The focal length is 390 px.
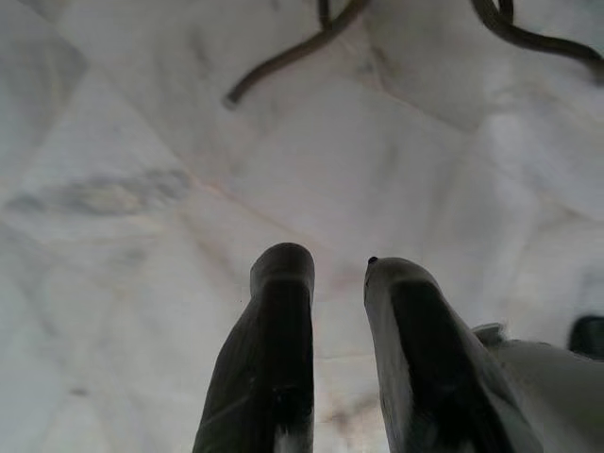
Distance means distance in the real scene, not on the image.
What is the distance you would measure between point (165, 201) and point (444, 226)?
0.487 m

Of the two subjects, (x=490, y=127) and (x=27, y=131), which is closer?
(x=490, y=127)

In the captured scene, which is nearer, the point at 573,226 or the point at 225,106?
the point at 573,226

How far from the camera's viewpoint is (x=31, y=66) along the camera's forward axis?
0.833 m

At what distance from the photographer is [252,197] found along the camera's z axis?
2.124ft

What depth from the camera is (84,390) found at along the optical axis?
0.702 meters

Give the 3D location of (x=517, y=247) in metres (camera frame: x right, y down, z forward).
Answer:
(0.329, 0.033, 0.583)

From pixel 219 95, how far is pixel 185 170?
164 millimetres

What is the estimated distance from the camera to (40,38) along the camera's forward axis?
0.838 m

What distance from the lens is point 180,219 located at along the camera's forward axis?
673 mm

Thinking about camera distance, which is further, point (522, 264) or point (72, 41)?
point (72, 41)

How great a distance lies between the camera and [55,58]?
82.7 centimetres

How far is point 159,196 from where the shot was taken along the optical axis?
69.9cm

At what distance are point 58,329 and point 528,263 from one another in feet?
2.831

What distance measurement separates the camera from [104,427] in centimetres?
66.6

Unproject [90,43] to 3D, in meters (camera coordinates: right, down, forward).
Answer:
(-0.467, -0.397, 0.819)

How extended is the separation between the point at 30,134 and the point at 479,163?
35.63 inches

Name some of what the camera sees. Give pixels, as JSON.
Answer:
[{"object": "cable", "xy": [303, 48]}]
